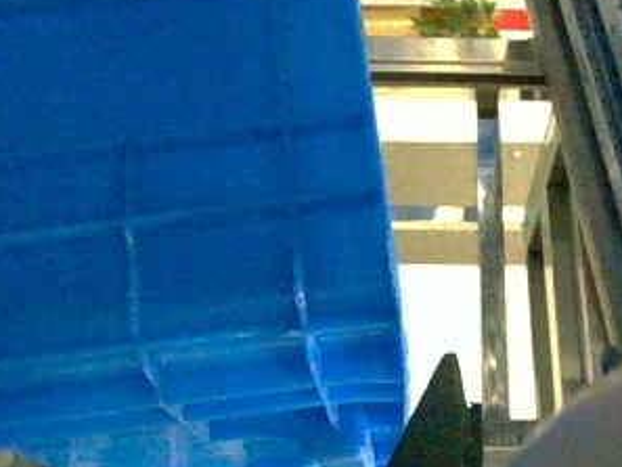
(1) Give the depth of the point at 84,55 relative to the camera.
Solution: Roughly 11.4 inches.
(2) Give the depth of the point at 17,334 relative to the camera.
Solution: Roughly 10.0 inches.
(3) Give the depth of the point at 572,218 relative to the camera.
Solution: Roughly 54.0 inches.
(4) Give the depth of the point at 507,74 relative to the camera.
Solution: Roughly 45.3 inches.
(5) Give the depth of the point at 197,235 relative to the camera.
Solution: Roughly 10.2 inches.
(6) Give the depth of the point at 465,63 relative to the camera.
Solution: Roughly 45.0 inches.
